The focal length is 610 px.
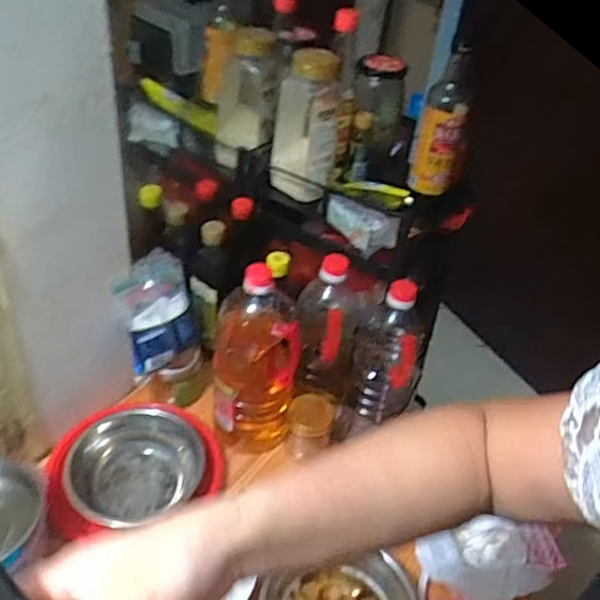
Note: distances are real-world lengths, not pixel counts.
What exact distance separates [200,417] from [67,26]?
0.532 m

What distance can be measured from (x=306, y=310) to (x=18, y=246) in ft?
1.151

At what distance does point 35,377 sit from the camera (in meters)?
0.735

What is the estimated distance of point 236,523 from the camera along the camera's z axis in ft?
1.015

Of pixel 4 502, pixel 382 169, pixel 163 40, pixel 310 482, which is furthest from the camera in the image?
pixel 163 40

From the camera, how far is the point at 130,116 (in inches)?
36.30

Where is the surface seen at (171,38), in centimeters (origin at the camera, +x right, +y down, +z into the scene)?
(-35.3, -72.0, 168.4)

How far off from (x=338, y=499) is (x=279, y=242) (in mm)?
595

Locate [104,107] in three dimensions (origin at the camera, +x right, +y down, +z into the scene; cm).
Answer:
(-20.4, -20.1, 63.9)

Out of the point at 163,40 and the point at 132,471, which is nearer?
the point at 132,471

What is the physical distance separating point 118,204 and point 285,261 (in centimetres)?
22.4

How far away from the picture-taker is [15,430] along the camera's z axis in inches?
29.55

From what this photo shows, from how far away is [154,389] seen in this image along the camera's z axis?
849 mm

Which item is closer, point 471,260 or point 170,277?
point 170,277

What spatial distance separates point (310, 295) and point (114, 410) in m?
0.306

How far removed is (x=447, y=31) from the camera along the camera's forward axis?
5.049 ft

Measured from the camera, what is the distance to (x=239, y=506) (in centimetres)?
31.8

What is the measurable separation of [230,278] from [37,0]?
1.459 ft

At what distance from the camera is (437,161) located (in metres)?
0.846

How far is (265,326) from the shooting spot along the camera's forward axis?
0.773 m

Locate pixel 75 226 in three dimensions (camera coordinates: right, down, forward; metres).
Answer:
(-0.262, -0.086, 0.712)

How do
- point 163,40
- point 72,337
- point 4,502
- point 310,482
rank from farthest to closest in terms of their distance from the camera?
point 163,40 > point 72,337 > point 4,502 > point 310,482

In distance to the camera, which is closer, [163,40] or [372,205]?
[372,205]
